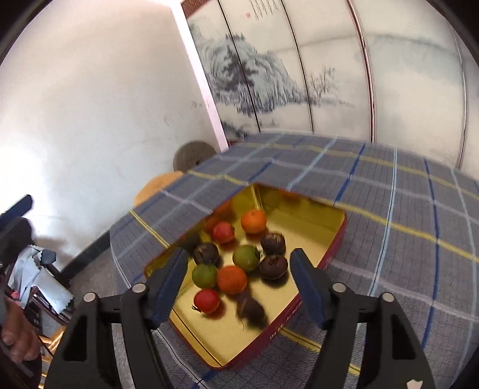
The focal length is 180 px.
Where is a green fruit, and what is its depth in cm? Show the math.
Position in the image: (247, 255)
Opposite edges: (235, 249), (257, 264)
Size in the image = √((257 − 235)² + (264 − 249)²) = 27 px
True size ≈ 3.5 cm
Distance from the camera = focal length × true size ÷ size in the image = 180 × 3.5 ÷ 27 = 23.3 cm
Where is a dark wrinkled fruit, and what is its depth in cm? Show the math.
Position in the image: (273, 243)
Opposite edges: (260, 243), (285, 243)
Size in the image = 285 − 260 = 25 px
True size ≈ 3.5 cm
Distance from the camera = focal length × true size ÷ size in the image = 180 × 3.5 ÷ 25 = 25.2 cm
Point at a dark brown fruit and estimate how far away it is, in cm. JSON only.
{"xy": [205, 254], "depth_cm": 25.0}
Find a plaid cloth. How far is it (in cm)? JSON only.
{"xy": [391, 211], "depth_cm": 23.6}
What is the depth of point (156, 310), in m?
0.062
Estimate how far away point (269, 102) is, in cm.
121.3
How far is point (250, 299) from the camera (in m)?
0.205
